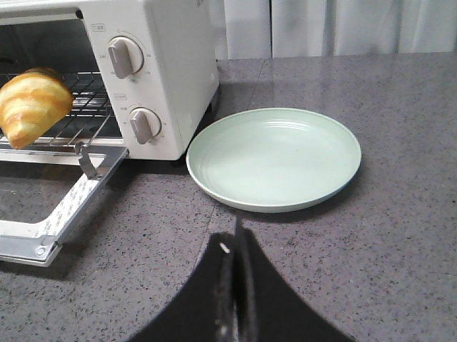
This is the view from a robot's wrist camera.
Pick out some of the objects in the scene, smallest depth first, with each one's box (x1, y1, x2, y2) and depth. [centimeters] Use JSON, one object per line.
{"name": "white toaster oven", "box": [0, 0, 219, 266], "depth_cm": 34.7}
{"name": "croissant", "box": [0, 68, 73, 149], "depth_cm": 37.7}
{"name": "light green plate", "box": [186, 108, 361, 213], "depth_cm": 42.5}

